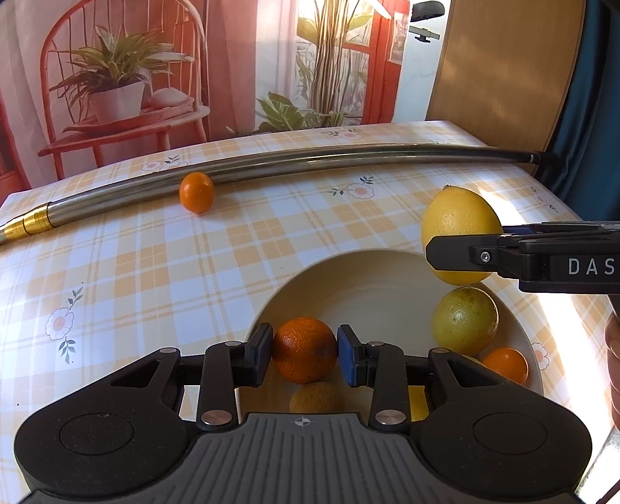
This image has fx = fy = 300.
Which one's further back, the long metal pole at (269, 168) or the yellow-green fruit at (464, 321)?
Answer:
long metal pole
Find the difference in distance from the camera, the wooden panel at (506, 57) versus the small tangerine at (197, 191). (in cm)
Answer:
18.0
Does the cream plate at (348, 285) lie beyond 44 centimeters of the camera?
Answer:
no
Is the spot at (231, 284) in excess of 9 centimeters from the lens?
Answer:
yes
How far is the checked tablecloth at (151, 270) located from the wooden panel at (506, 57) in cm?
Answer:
75.0
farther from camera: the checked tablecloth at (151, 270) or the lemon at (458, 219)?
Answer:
checked tablecloth
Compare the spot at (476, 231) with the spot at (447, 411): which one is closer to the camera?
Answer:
spot at (447, 411)
